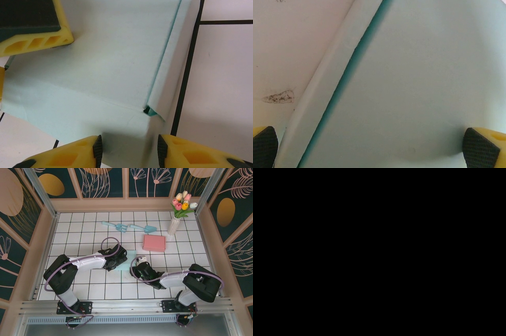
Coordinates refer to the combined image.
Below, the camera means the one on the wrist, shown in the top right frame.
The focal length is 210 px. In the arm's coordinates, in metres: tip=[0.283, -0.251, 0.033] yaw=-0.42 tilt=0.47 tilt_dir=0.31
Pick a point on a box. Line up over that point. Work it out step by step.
Box: at (424, 67)
Where the gripper would land: (369, 136)
Gap right in the image ≈ 0.021 m
Gap up in the image ≈ 0.032 m
Image right, in the arm's axes = (cos(yaw), sin(yaw)) = (cos(-0.42), sin(-0.42)) = (0.913, -0.408)
Image up, in the arm's axes = (-sin(yaw), cos(yaw)) = (0.408, 0.913)
Move = gap right × image right + gap up × image up = 0.021 × (0.913, -0.408) + 0.032 × (0.408, 0.913) = (0.032, 0.021) m
Target = tip + move = (0.283, -0.251) + (0.032, 0.021) = (0.315, -0.230) m
Length of the move = √(0.032² + 0.021²) = 0.038 m
Lined up already (within 0.02 m)? 0.038 ≥ 0.02, so no
